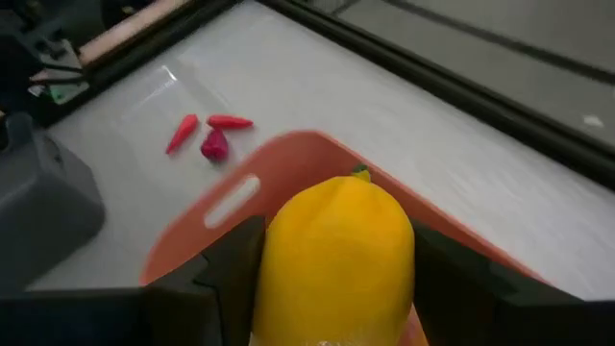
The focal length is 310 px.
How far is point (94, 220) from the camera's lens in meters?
0.30

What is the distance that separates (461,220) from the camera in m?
0.24

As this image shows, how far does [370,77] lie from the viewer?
0.34m

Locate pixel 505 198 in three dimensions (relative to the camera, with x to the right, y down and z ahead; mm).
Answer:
(152, 19, 239)

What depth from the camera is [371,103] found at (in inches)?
12.76

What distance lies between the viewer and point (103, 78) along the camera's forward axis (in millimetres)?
451

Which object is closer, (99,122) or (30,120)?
(30,120)

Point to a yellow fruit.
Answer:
[334, 255]

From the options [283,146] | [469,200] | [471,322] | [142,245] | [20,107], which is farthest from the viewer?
[20,107]

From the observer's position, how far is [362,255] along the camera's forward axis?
0.08m

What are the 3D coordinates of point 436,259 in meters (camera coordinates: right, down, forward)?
(0.033, 0.022, 0.081)

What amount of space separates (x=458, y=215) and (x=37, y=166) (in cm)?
34.3

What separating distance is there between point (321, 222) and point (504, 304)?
0.04 m

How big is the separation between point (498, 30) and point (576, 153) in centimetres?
120.7

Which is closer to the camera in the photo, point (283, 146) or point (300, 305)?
point (300, 305)

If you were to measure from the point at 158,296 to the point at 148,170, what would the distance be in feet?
1.12

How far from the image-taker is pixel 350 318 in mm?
79

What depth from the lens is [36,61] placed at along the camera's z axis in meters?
0.42
